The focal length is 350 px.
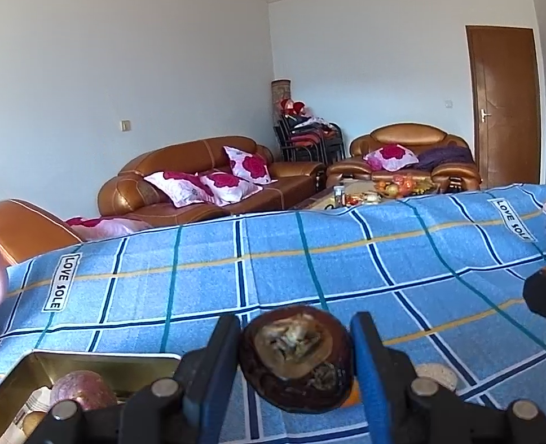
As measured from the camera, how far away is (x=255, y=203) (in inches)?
100.37

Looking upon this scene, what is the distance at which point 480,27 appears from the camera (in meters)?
3.111

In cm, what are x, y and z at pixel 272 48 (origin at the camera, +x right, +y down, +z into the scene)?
(-4.1, -241.9, 440.6)

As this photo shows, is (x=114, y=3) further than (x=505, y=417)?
Yes

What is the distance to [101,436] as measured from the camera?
0.063 meters

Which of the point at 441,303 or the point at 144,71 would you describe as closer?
the point at 441,303

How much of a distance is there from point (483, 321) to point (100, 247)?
1.484 feet

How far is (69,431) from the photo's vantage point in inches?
2.26

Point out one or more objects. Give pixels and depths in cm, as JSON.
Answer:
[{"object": "blue checked tablecloth", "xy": [304, 266], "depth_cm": 37.7}, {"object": "purple round fruit", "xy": [81, 393], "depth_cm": 17.2}, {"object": "gold tin tray", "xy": [40, 365], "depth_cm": 21.7}]

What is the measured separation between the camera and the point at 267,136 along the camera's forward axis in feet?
14.203

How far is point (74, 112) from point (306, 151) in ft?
8.387

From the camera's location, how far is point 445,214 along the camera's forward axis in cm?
42.0

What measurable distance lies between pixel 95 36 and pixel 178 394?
2.963 meters

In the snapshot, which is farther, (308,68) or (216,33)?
(308,68)

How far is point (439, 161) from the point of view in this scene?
3.105 m

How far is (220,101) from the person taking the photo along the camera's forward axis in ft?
11.770

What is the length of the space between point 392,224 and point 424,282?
10.1 centimetres

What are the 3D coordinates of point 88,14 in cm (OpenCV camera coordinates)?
(-148.6, -164.4, 209.6)
